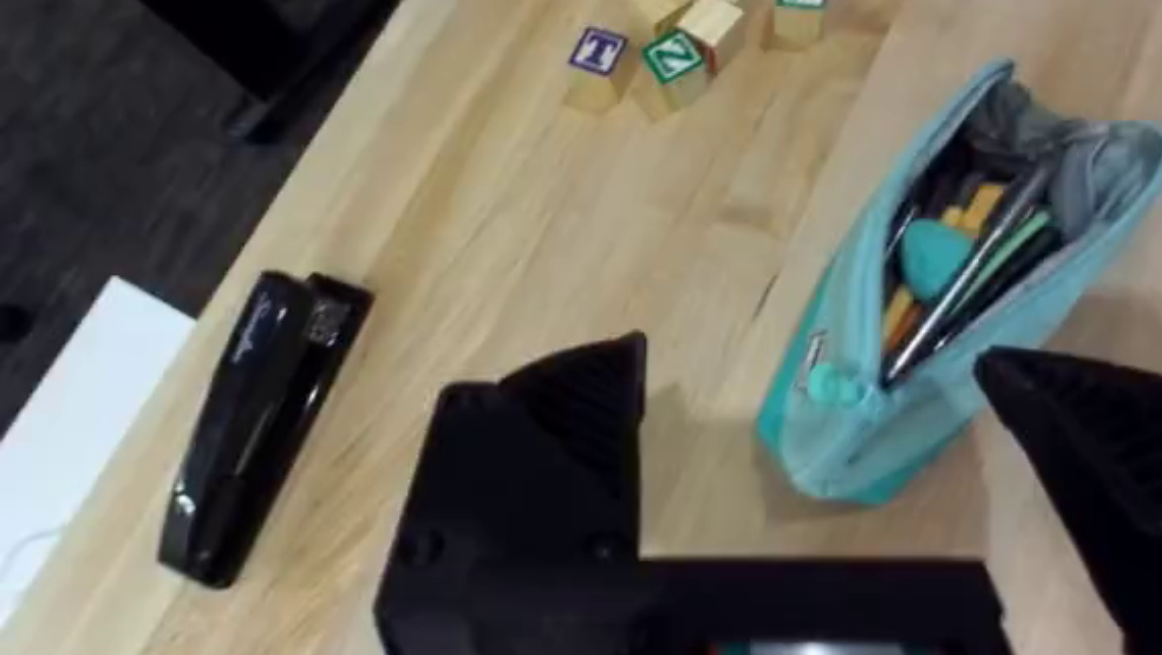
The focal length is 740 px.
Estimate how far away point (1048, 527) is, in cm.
36.6
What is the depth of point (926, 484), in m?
0.380
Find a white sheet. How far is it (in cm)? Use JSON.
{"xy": [72, 405], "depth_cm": 77.2}
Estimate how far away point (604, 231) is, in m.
0.446
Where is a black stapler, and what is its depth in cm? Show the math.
Location: (255, 421)
Endpoints: (206, 398), (299, 444)
Span in pixels = sqrt((299 - 206)**2 + (444 - 398)**2) = 104 px
Real span ~ 6.1 cm
Distance = focal length * real span / span in pixels = 740 * 6.1 / 104 = 43.4 cm
